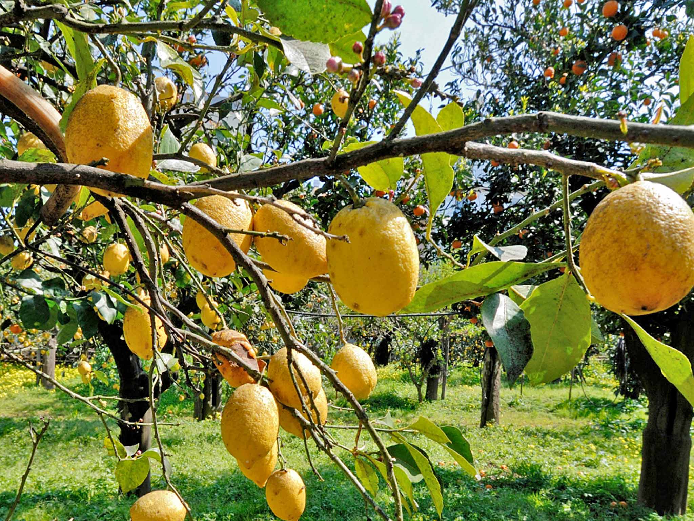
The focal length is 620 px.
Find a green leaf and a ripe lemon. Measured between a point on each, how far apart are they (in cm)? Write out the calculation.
Green leaf: pixel (474, 284), depth ≈ 49.6 cm
Ripe lemon: pixel (374, 257), depth ≈ 45.5 cm
Offset in the image plane ≈ 8.5 cm
Depth offset = 49.6 - 45.5 = 4.1 cm
Distance = √(offset in the image plane² + depth offset²) = √(8.5² + 4.1²) = 9.4 cm
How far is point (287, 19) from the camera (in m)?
0.414
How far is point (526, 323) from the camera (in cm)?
48.2
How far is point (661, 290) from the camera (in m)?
0.376
